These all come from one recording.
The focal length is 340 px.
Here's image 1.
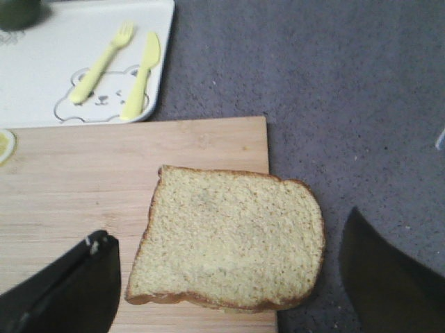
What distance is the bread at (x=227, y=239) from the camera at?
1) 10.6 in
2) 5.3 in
1

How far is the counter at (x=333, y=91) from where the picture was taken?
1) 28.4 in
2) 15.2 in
2

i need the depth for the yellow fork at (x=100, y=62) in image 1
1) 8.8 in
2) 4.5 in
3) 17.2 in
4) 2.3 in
3

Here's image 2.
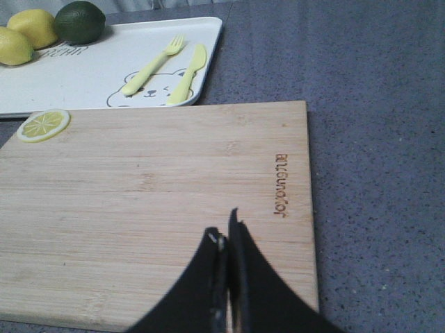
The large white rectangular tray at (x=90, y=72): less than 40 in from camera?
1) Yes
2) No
1

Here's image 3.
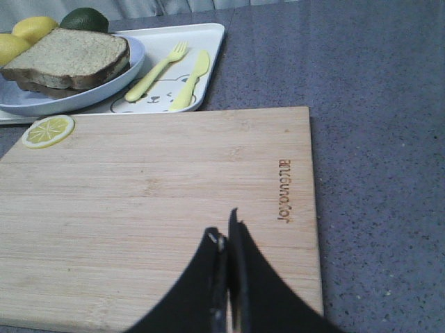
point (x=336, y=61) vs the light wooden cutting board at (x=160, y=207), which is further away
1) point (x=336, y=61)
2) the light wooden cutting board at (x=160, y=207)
1

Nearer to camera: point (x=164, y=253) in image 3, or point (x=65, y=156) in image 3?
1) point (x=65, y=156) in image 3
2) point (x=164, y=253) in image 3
2

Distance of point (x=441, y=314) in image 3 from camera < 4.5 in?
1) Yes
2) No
2

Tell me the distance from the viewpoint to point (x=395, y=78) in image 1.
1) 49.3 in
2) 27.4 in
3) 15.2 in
3

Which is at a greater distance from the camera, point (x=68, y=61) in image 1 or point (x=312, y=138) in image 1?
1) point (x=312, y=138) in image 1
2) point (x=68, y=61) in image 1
2

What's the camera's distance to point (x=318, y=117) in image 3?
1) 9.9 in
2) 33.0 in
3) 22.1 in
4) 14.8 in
4

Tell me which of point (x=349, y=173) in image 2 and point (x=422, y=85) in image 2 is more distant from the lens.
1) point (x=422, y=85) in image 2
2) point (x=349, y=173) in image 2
1

